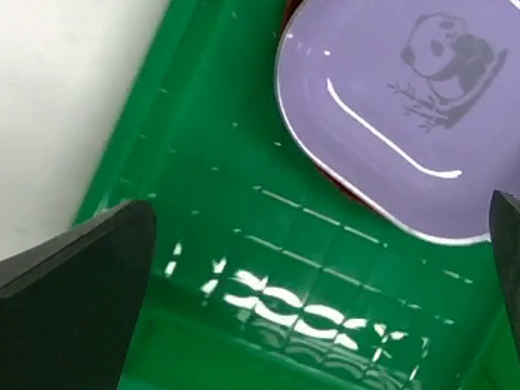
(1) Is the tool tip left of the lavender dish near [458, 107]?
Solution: Yep.
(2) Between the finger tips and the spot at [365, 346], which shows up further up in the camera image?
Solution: The finger tips.
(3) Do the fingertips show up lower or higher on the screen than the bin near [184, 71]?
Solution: Lower.
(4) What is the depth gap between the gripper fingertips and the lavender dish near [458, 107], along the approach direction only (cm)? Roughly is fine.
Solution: 12
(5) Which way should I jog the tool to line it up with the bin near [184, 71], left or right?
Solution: left
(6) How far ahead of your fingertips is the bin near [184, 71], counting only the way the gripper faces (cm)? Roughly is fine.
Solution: 12
